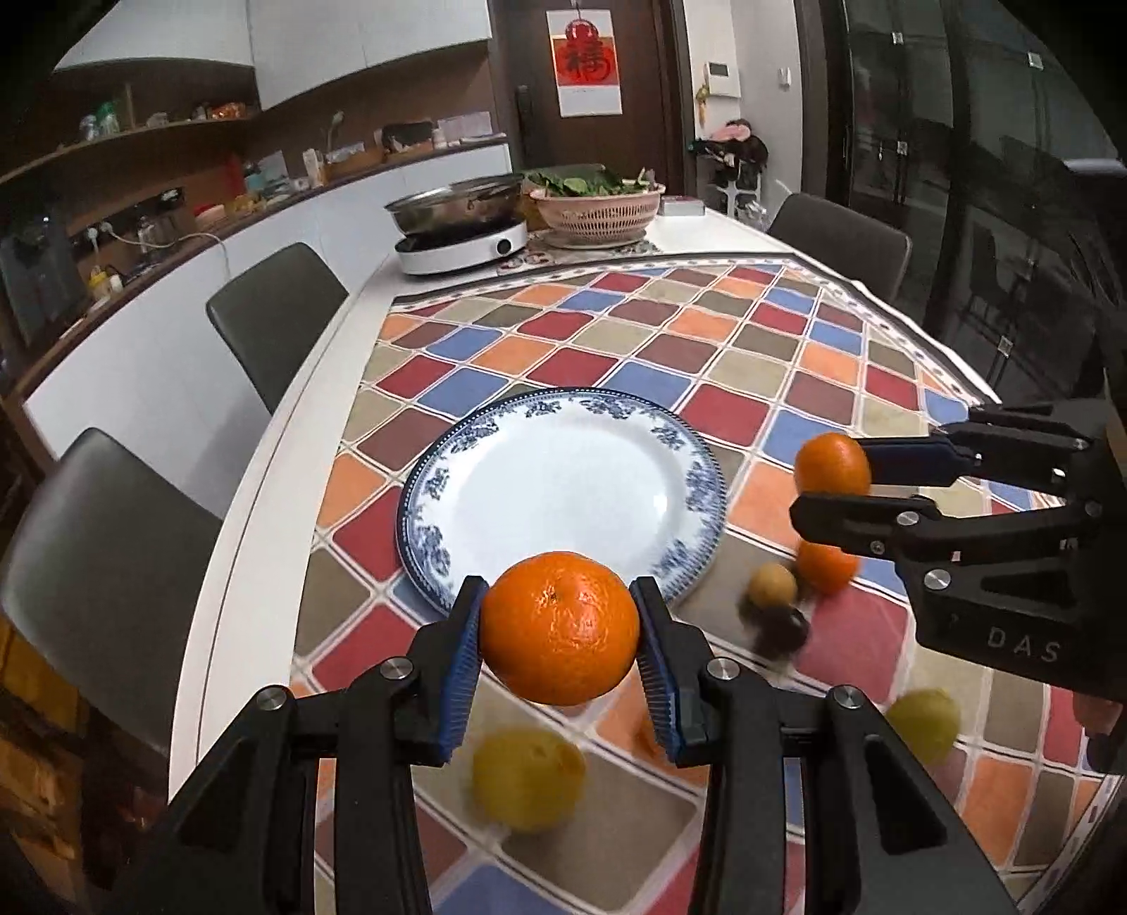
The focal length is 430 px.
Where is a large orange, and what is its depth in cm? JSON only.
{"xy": [561, 627], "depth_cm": 8.5}
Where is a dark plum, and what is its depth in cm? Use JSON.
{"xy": [779, 630], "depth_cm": 18.6}
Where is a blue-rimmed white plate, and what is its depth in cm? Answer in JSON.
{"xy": [564, 493], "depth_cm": 29.0}
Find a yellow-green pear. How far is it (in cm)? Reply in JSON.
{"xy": [529, 778], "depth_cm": 13.5}
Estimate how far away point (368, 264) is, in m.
1.616
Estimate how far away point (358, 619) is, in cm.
23.8
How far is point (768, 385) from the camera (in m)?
0.360
